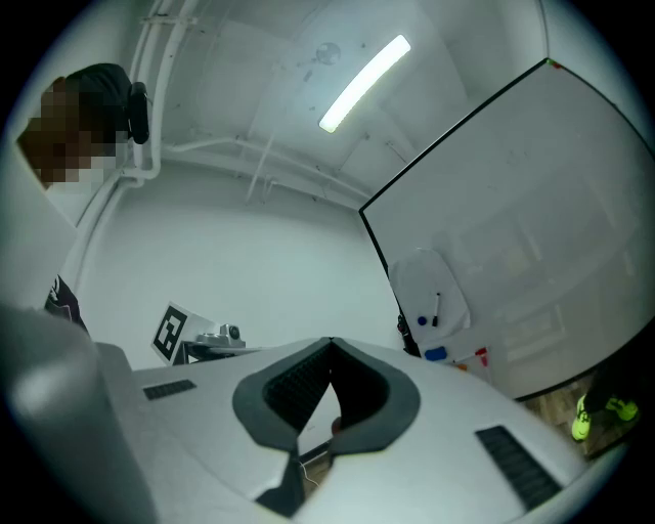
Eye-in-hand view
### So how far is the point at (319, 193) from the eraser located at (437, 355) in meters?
2.51

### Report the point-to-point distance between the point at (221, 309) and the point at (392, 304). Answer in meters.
2.66

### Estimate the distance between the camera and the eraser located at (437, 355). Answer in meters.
0.40

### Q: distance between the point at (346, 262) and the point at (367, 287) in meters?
0.56

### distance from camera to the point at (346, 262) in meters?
2.53

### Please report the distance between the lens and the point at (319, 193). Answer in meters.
2.40

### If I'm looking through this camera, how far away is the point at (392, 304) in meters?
2.72

